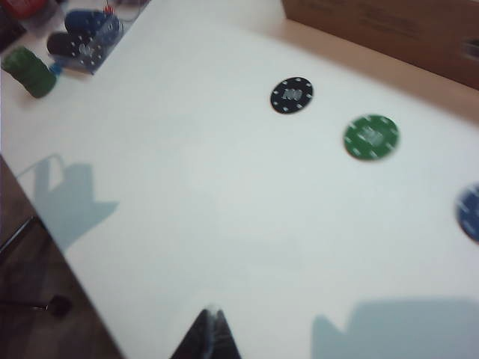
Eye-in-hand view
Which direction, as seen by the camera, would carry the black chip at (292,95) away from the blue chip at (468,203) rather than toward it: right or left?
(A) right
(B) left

(B) left

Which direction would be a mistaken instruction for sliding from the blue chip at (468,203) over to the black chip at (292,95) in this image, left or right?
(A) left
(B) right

(B) right

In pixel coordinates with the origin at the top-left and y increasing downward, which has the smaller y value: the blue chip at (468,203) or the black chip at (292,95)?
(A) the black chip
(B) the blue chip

(A) the black chip

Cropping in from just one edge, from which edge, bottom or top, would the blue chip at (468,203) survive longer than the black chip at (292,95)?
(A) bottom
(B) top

(B) top

